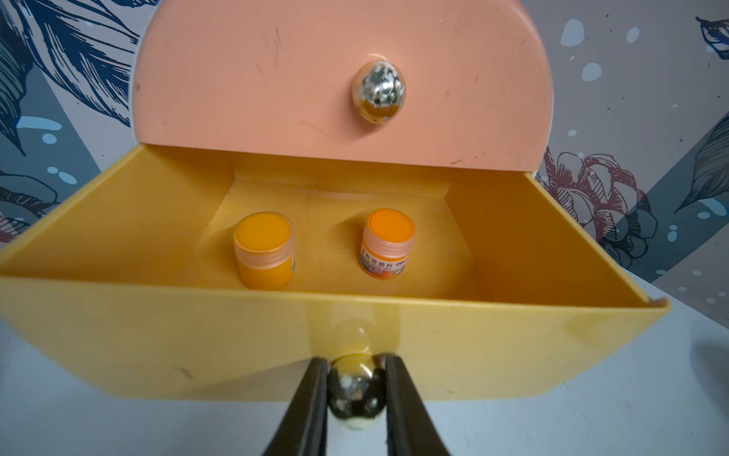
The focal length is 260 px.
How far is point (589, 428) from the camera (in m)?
0.220
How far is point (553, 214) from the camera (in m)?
0.140
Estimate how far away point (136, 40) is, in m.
0.279
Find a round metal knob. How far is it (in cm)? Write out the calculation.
Location: (378, 83)
Endpoints: (362, 67), (395, 114)
Span in pixels = sqrt((395 - 362)**2 + (114 - 67)**2) = 57 px
Real span ~ 2.4 cm
Depth = focal length * real span / span in pixels = 260 * 2.4 / 57 = 10.9 cm
